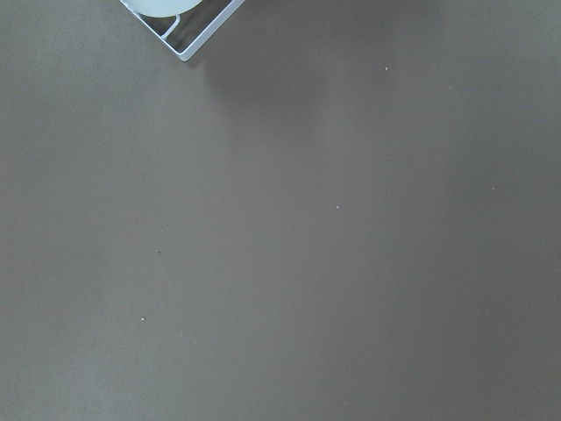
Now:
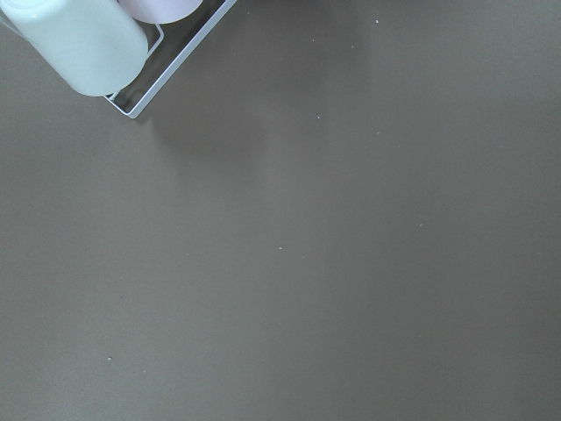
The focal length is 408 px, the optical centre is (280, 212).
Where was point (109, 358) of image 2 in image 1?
[142, 318]
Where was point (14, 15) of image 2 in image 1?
out of view
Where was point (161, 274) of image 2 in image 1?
[205, 229]
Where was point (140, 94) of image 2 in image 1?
[194, 35]
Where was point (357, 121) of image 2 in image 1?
[427, 74]
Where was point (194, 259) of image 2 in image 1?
[241, 215]
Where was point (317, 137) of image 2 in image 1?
[383, 89]
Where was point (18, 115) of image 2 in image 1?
[61, 52]
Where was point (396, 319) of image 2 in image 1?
[461, 292]
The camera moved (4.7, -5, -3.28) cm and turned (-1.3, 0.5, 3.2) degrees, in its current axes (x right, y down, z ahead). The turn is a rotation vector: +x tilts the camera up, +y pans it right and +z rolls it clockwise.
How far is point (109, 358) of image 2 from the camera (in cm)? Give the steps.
Same point in image 1: (142, 318)
Lens distortion: small
With the camera's turn undone = (142, 318) rotated by (1.3, -0.5, -3.2) degrees = (145, 316)
Shift in y = 316 - 358 = -42 px
Pixels from centre = 316 - 212 = 104 px
Depth = (focal length × move down - pixels from centre × move ahead) / shift = (408 × (-5) - 104 × (-3.28)) / (-42) = (-2040 - (-341.12)) / (-42) = -1698.88 / (-42) = 40.4 cm
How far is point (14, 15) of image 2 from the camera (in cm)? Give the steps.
Same point in image 1: out of view, so can't triangulate
Estimated depth ≈ 26.0 cm
